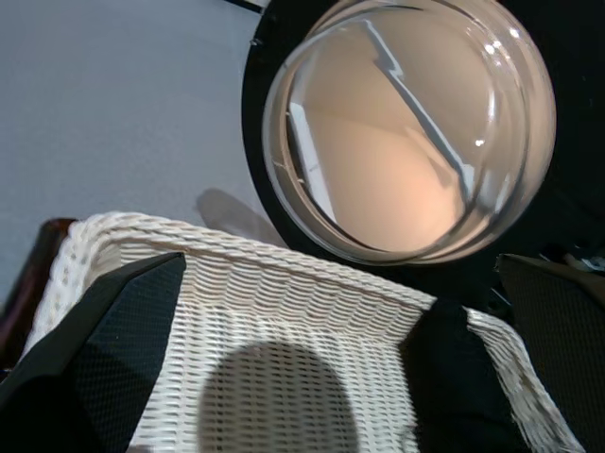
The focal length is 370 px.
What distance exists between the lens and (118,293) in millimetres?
77

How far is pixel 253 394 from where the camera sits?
0.814 ft

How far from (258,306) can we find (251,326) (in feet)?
0.057

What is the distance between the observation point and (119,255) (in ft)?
0.673

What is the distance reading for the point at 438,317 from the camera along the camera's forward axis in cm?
32.4

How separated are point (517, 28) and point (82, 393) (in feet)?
1.121

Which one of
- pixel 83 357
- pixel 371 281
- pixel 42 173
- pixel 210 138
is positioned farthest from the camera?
pixel 210 138

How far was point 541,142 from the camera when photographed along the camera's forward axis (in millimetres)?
293

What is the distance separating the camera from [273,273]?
9.64 inches

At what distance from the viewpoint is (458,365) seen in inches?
12.10

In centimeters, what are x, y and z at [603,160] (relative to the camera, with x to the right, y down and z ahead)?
(23.1, -5.3, 27.8)

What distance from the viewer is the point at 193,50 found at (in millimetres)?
1072

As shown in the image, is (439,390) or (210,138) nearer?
(439,390)

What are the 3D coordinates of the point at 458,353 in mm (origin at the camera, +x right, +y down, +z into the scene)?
(136, 106, 314)

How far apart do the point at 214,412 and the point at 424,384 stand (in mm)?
176

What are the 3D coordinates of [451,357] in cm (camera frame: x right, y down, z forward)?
(12.8, 10.8, 31.1)

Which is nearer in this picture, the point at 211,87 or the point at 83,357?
the point at 83,357

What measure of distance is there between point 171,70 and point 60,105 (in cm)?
31.7

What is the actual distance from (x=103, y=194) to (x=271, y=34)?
1.433ft

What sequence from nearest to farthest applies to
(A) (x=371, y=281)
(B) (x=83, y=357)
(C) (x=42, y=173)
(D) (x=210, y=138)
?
(B) (x=83, y=357)
(A) (x=371, y=281)
(C) (x=42, y=173)
(D) (x=210, y=138)

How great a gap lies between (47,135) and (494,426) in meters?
0.812

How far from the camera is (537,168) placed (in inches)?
11.89

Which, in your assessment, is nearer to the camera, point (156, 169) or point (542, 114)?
point (542, 114)
